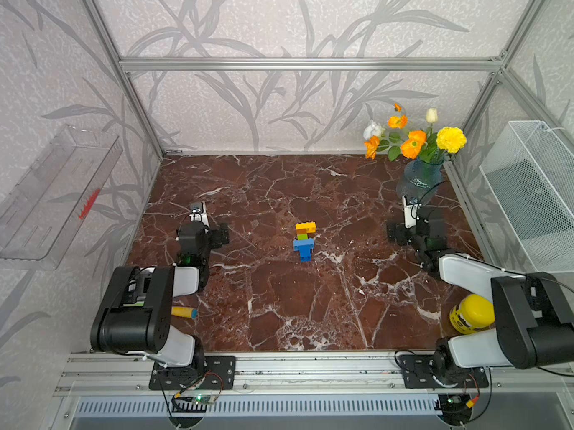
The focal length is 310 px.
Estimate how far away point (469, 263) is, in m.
0.599
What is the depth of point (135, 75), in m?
1.005
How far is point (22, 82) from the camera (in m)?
0.648
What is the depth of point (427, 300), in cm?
87.0
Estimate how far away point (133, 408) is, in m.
0.710
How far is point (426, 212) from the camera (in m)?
0.741
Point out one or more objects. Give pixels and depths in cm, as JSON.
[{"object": "yellow long lego brick", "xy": [309, 227], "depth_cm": 99.4}, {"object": "orange yellow flower bouquet", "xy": [430, 146], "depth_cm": 88.9}, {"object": "clear plastic tray", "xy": [36, 216], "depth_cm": 68.6}, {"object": "blue glass vase", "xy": [419, 181], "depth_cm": 99.4}, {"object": "red object in tray", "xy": [93, 197], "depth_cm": 70.1}, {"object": "aluminium frame crossbar", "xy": [417, 64], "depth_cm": 98.0}]
